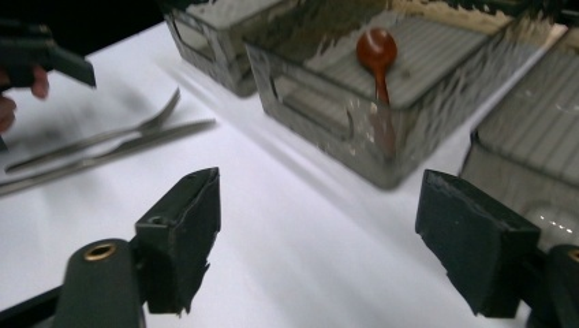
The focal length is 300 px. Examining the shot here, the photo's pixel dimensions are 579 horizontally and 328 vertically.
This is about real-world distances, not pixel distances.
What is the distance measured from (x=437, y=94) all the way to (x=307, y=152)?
0.108 meters

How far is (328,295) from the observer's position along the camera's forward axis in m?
0.171

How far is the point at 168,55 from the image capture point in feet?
1.351

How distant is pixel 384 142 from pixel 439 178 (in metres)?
0.090

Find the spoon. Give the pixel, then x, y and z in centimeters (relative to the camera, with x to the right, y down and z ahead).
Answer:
(377, 58), at (8.9, -10.6, 29.7)

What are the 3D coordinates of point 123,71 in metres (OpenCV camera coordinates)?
(-0.225, -0.125, 0.400)

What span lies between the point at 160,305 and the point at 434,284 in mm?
152

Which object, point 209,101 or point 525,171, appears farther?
point 209,101

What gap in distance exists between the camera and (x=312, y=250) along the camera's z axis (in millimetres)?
191

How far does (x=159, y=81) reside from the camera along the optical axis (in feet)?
1.205

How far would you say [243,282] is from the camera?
0.185m

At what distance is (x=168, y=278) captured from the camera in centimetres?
6.5

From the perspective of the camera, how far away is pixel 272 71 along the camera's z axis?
22.8 centimetres

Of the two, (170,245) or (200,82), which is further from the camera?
(200,82)

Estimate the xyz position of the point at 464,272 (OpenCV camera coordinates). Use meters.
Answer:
(0.046, 0.028, 0.077)

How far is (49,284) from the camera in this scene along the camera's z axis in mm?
207

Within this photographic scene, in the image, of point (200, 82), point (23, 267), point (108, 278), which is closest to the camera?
point (108, 278)

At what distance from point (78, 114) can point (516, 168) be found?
0.415 m
